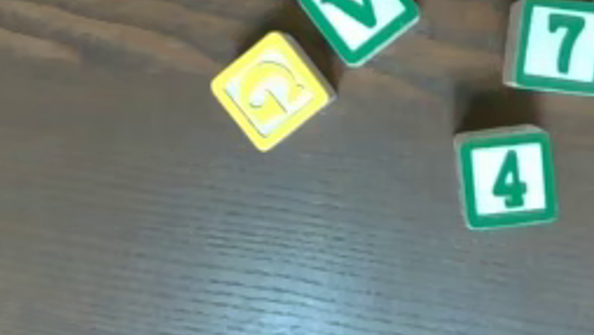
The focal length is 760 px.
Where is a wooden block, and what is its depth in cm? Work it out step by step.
Pixel: (274, 90)
Endpoints: (234, 121), (306, 61)
Size in the image = sqrt((306 - 234)**2 + (121 - 61)**2) = 94 px
Real size ~ 3.2 cm
Depth = focal length * real size / size in the image = 760 * 3.2 / 94 = 25.9 cm
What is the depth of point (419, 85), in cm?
28.2
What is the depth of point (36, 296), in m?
0.30
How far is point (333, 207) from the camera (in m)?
0.29
